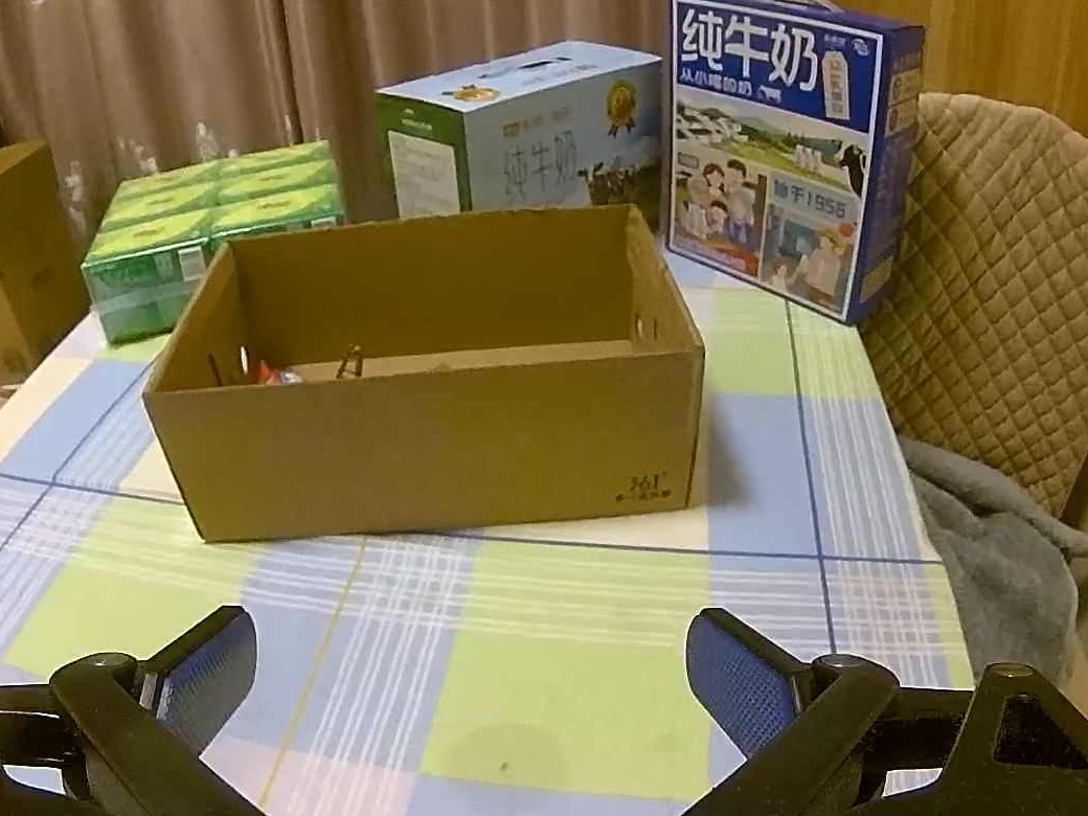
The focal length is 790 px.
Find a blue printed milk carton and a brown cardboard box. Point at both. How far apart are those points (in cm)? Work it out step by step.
Blue printed milk carton: pixel (790, 100), depth: about 60.4 cm
Brown cardboard box: pixel (598, 361), depth: about 43.5 cm
Difference in the image plane: about 32.5 cm
Depth difference = 60.4 - 43.5 = 16.9 cm
Total distance = sqrt(difference in the image plane^2 + depth difference^2) = sqrt(32.5^2 + 16.9^2) = 36.6 cm
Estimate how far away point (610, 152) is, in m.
0.733
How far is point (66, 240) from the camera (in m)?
1.380
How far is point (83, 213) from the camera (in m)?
1.890
